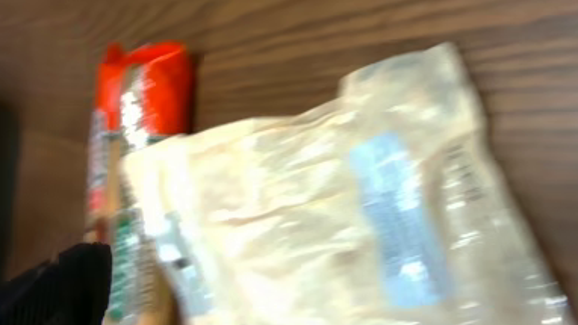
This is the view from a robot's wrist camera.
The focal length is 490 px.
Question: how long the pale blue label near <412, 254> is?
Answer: 80 millimetres

